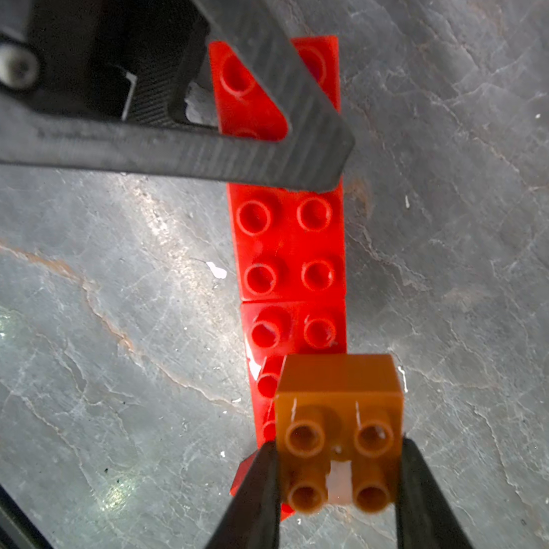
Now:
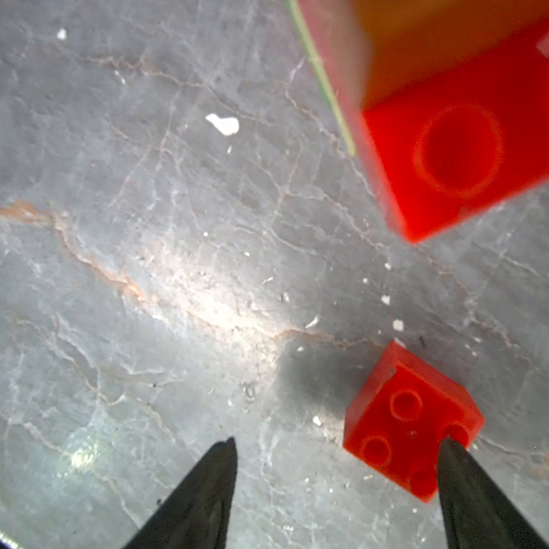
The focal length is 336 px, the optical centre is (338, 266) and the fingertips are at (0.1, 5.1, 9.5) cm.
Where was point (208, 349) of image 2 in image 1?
[166, 394]
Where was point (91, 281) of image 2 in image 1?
[98, 328]
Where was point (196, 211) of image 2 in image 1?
[183, 313]
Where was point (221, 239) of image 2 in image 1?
[194, 335]
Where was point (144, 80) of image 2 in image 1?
[172, 224]
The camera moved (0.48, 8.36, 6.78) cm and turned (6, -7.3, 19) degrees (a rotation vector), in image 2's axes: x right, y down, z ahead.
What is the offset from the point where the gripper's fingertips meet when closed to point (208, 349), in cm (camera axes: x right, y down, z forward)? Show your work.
Same point in image 1: (166, 394)
Lens distortion: small
Without the rotation = (166, 394) rotated by (-6, 7.3, -19) degrees = (265, 472)
Parallax in y = 472 - 349 = 123 px
Pixels from centre = 472 - 266 = 206 px
Depth = (focal length * move down - pixels from centre * move ahead) / parallax = (336 * 8.36 - 206 * 6.78) / 123 = (2808.96 - 1396.68) / 123 = 1412.28 / 123 = 11.5 cm
Right of the camera ≈ -4.4 cm
Down from the camera ≈ 2.6 cm
From the fingertips = (right, down, depth) - fingertips = (-4.4, 2.6, 11.5) - (0.1, 5.1, 9.5) = (-4.5, -2.5, 2.0) cm
Between the fingers? no
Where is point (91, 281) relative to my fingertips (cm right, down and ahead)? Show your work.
Same point in image 1: (98, 328)
Lens distortion: small
Without the rotation = (98, 328) rotated by (-6, 7.3, -19) degrees = (186, 425)
Parallax in y = 425 - 281 = 144 px
Pixels from centre = 425 - 266 = 159 px
Depth = (focal length * move down - pixels from centre * move ahead) / parallax = (336 * 8.36 - 159 * 6.78) / 144 = (2808.96 - 1078.02) / 144 = 1730.94 / 144 = 12.0 cm
Right of the camera = (x - centre x) * depth / focal length = (91 - 338) * 12.0 / 336 = -8.8 cm
Down from the camera = (y - centre y) * depth / focal length = (281 - 266) * 12.0 / 336 = 0.5 cm
From the fingertips = (right, down, depth) - fingertips = (-8.8, 0.5, 12.0) - (0.1, 5.1, 9.5) = (-8.9, -4.6, 2.5) cm
Between the fingers? no
